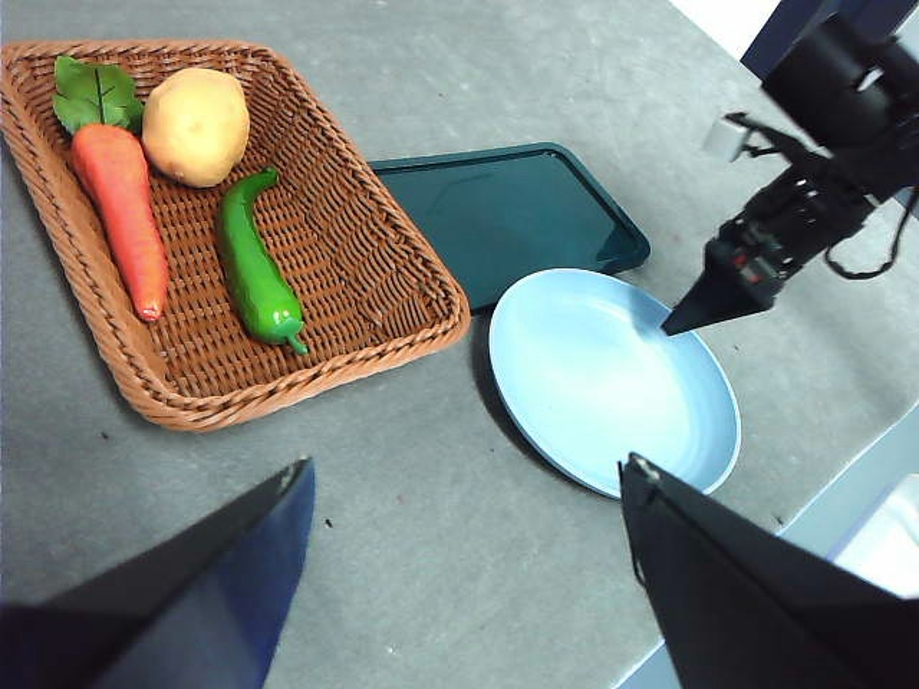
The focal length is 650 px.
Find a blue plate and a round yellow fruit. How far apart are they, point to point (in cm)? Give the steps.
Blue plate: at (575, 431), depth ~ 44.8 cm
Round yellow fruit: at (197, 125), depth ~ 41.0 cm
Offset in the image plane ~ 31.2 cm
Depth offset = 44.8 - 41.0 = 3.8 cm
Straight-line distance = sqrt(offset in the image plane**2 + depth offset**2) = sqrt(31.2**2 + 3.8**2) = 31.4 cm
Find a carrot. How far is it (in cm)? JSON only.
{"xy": [122, 208], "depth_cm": 37.7}
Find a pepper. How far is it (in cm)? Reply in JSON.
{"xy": [257, 263], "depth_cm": 38.8}
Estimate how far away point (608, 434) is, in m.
0.458
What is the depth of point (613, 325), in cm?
52.8
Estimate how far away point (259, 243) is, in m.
0.402
